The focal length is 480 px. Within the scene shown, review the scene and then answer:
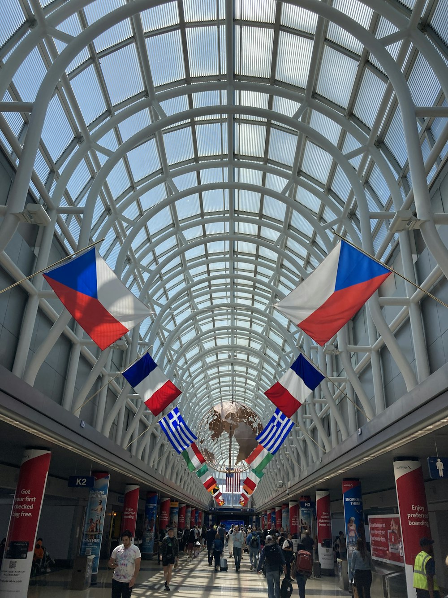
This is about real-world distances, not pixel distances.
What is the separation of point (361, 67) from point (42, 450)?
16342mm

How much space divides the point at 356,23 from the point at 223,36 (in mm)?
7888

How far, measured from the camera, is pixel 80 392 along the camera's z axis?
54.1 ft

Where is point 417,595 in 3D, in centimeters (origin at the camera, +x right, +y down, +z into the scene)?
(462, 706, 1136)

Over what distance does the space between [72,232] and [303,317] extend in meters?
12.2

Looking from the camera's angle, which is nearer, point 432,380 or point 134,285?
point 432,380

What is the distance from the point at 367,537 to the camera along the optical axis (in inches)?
1087

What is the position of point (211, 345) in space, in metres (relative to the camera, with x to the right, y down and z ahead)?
(-1.33, 4.81, 49.53)

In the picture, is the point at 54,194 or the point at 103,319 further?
the point at 54,194

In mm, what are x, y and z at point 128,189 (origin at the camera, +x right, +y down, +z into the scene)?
(-4592, -5273, 22938)

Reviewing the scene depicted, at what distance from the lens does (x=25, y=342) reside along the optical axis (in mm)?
13672

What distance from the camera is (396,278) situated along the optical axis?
16641mm

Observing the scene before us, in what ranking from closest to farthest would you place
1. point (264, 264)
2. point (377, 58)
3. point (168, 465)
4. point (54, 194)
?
point (377, 58) → point (54, 194) → point (264, 264) → point (168, 465)

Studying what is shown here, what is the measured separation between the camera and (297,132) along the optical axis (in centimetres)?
2086

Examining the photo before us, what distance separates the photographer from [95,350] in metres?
22.5

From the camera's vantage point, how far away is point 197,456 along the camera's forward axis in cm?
3819

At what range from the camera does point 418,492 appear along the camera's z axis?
13.5 meters

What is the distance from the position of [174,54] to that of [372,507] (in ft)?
84.2

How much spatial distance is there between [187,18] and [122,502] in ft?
110

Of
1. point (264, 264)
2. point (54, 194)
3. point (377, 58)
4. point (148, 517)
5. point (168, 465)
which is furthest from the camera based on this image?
point (168, 465)

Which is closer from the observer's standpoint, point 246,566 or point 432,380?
point 432,380

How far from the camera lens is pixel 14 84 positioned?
44.9 ft

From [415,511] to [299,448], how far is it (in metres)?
23.1
